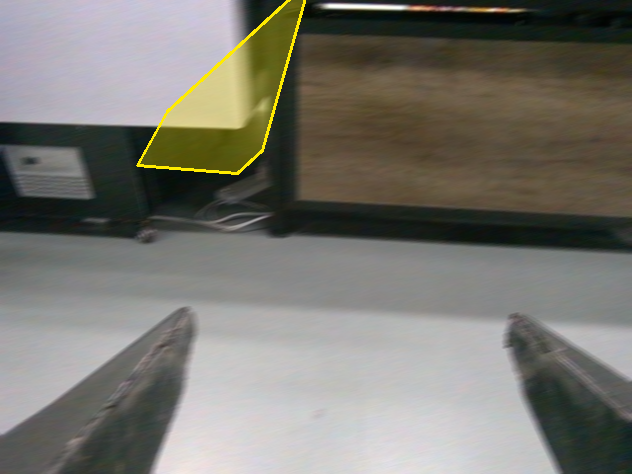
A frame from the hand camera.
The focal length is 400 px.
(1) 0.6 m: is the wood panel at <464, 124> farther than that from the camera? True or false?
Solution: True.
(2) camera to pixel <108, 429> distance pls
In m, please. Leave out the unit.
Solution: 0.066
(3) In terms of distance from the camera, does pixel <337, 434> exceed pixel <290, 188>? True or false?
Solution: False.
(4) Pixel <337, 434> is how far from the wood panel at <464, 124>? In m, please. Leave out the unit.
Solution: 0.698
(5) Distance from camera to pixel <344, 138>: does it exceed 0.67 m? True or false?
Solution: True.
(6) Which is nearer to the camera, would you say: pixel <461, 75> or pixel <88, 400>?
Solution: pixel <88, 400>
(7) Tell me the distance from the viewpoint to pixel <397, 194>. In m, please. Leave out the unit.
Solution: 0.987
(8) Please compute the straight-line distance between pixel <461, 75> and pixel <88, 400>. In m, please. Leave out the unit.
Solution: 0.929
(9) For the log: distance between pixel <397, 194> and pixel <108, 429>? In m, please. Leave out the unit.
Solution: 0.964
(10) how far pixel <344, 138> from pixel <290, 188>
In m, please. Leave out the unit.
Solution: 0.184
